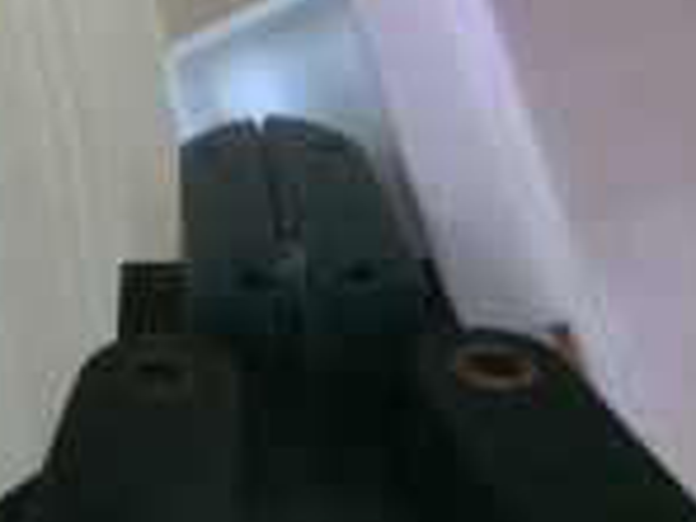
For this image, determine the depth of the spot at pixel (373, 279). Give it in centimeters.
About 8.5cm
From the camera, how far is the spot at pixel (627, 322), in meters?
About 0.216m
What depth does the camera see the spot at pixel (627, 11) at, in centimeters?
About 21.7cm
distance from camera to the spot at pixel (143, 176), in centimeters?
About 21.7cm
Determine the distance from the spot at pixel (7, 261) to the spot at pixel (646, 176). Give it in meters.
About 0.134m
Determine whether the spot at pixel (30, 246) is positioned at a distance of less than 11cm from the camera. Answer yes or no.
No
